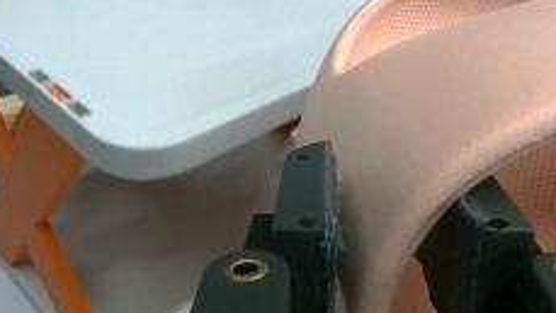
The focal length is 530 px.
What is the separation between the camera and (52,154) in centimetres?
21.9

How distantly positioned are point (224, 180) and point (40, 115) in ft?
0.750

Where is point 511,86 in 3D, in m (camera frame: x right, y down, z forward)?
(0.038, -0.011, 0.081)

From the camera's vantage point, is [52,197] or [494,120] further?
[52,197]

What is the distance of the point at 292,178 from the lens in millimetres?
90

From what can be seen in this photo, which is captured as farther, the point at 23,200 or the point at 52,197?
the point at 23,200

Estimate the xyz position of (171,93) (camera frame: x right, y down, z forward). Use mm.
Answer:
(-39, -24, 201)

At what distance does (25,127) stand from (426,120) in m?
0.191

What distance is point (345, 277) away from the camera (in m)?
0.087

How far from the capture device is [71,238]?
357 mm

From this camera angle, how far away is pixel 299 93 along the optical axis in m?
0.207

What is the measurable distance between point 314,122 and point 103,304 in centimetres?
23.3

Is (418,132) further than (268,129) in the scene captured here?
No

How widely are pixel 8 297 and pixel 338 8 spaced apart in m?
0.255

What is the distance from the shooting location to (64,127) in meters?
0.185

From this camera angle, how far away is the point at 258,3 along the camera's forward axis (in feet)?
0.928

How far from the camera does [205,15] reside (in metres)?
0.263
